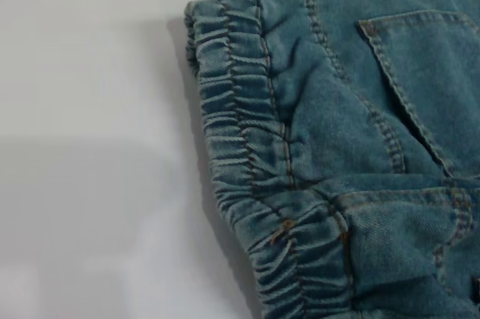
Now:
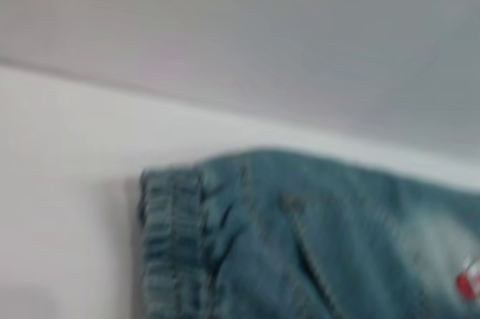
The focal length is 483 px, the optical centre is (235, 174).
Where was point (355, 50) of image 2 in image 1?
out of view
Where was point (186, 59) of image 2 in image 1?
out of view
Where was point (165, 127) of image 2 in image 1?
out of view
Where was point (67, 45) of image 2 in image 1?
out of view
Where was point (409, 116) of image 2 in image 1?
out of view
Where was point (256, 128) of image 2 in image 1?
out of view
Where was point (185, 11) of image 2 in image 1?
out of view
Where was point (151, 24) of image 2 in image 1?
out of view
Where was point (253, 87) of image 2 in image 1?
out of view
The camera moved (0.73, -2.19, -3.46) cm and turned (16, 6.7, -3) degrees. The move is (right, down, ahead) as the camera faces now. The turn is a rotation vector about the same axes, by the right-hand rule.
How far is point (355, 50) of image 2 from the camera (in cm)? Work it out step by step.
Match in image 1: out of view, so can't triangulate
Depth ≈ 40.4 cm
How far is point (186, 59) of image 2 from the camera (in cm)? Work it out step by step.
Match in image 1: out of view, so can't triangulate
Depth ≈ 37.0 cm
